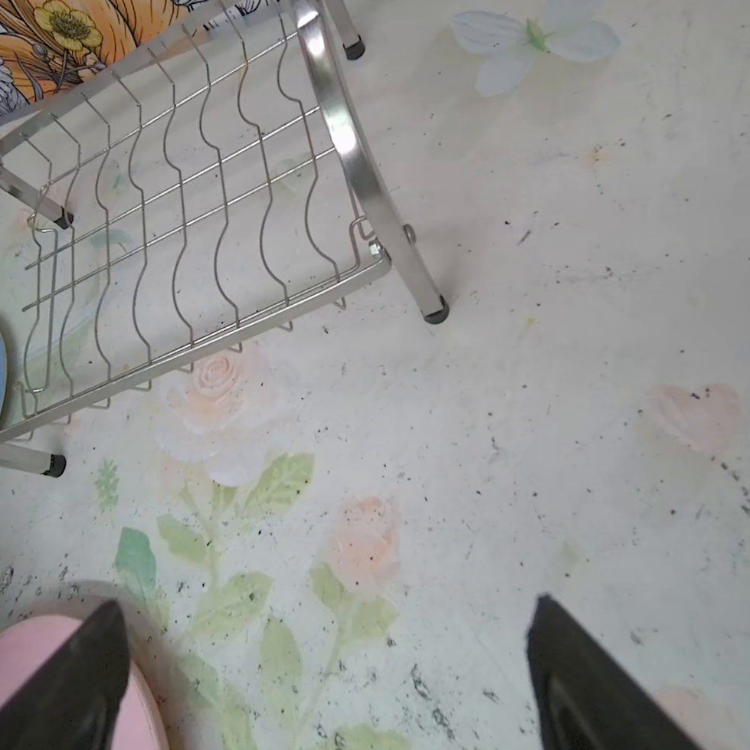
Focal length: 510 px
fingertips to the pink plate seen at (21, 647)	34.1 cm
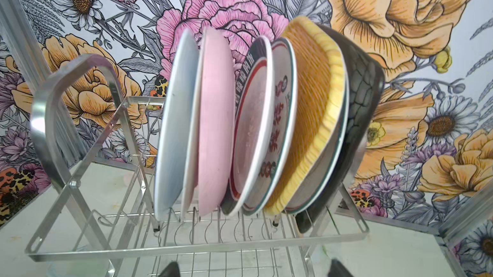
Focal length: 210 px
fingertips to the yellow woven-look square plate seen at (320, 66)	16.4 cm
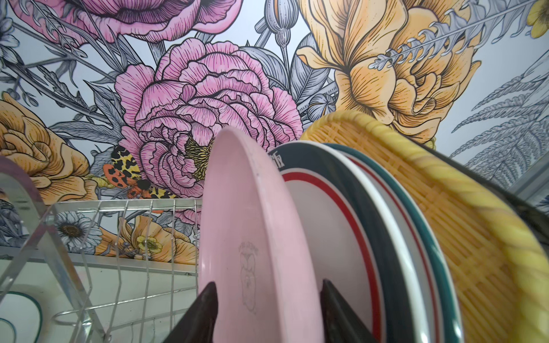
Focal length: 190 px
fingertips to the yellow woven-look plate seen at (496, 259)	10.1 cm
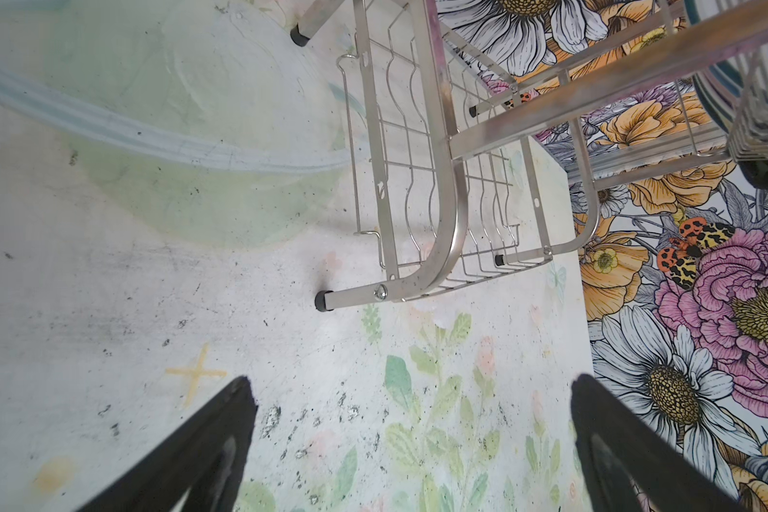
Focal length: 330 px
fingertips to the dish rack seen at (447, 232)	9.4 cm
